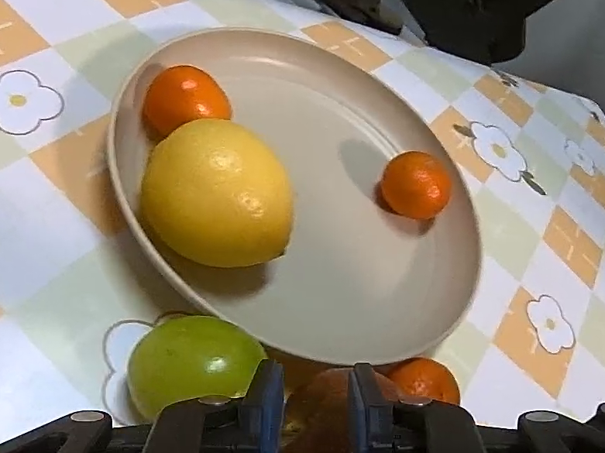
Q: Of the two, the beige plate and the green apple, which is closest to the camera? Answer in JSON.
A: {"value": "green apple"}
Q: How far is the lemon located at (218,195) from where the picture was taken? [cm] Answer in JSON.
A: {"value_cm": 20.6}
Q: Could you tell me the width of the lemon located at (218,195)? [cm] Answer in JSON.
A: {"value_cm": 5.8}
